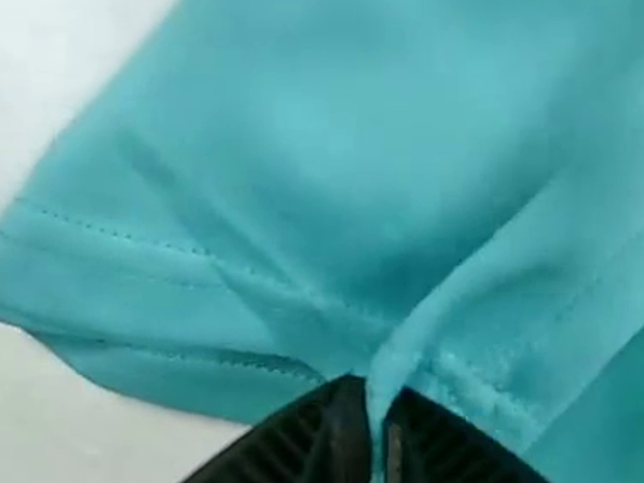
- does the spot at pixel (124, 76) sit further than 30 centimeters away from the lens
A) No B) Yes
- A)
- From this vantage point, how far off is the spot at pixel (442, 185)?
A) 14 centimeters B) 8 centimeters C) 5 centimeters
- A)
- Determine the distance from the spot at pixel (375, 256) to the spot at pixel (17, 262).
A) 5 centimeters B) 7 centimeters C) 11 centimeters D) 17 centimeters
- B)
